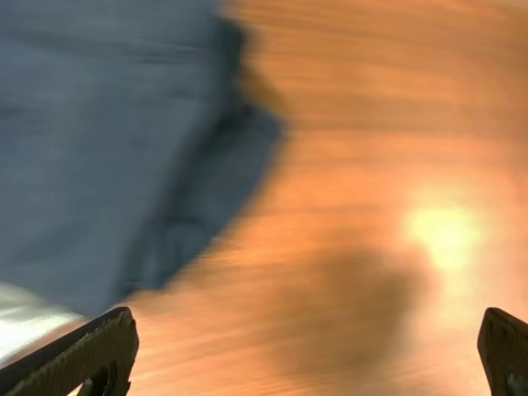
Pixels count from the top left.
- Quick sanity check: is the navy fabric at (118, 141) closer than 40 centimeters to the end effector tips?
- Yes
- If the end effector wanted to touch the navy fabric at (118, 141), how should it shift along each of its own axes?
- 18.5 centimeters to the left, 2.8 centimeters down, 25.9 centimeters forward
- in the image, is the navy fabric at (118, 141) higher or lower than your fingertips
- Higher
